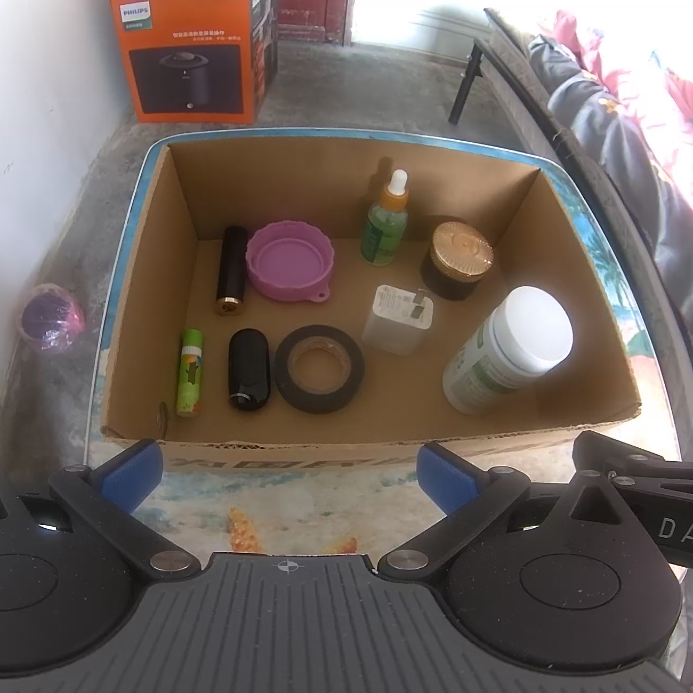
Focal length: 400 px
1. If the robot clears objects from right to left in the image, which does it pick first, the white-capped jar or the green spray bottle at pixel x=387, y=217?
The white-capped jar.
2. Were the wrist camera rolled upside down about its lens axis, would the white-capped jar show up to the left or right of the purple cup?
Left.
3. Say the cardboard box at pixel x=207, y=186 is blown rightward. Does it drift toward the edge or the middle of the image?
The middle.
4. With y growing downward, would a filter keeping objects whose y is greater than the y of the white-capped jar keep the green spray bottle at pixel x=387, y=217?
No.
